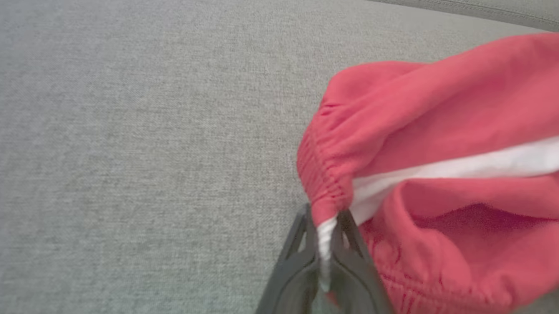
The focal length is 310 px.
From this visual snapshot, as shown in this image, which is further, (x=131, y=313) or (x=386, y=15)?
(x=386, y=15)

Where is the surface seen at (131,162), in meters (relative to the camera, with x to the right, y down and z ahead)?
(-0.060, 0.003, 0.135)

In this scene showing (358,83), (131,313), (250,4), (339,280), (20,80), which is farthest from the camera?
(250,4)

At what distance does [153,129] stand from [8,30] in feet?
0.424

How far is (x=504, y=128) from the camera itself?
0.110 m

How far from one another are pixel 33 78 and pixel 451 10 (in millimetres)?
517

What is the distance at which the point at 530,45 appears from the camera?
142 mm

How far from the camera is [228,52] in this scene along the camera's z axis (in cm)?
19.5

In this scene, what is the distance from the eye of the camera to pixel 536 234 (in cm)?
9.3

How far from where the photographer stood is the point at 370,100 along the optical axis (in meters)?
0.115

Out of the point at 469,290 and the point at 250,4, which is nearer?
the point at 469,290

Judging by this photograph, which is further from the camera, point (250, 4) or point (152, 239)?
point (250, 4)

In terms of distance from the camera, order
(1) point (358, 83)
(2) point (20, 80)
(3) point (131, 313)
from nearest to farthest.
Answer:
1. (3) point (131, 313)
2. (1) point (358, 83)
3. (2) point (20, 80)

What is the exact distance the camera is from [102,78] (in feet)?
0.561

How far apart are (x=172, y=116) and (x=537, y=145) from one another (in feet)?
0.519

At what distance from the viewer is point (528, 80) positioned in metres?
0.138

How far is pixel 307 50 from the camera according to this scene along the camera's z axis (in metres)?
0.203

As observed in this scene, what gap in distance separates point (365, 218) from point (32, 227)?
117 millimetres

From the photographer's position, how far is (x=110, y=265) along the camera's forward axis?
0.107m

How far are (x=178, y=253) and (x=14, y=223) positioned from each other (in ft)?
0.193

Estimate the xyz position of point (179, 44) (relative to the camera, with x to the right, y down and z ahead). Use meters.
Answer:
(-0.058, -0.066, 0.197)

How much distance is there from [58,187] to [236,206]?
68 mm

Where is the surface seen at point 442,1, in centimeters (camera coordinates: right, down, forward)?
(24.8, -23.9, 45.4)
